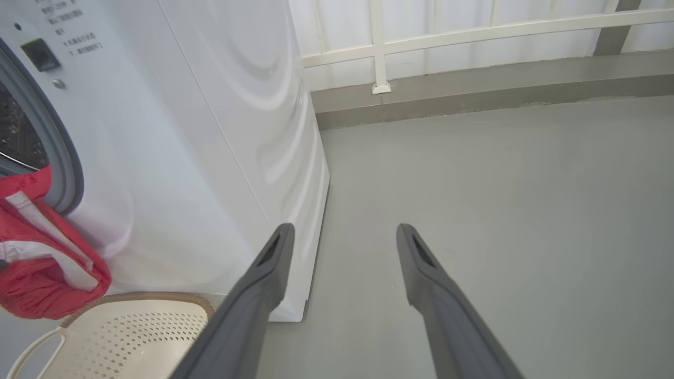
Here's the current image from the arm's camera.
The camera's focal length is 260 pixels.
In this picture, how far from the camera is pixel x=227, y=215? Reply in plain English.
Answer: It's 277 mm away.
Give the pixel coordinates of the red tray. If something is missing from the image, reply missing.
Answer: missing
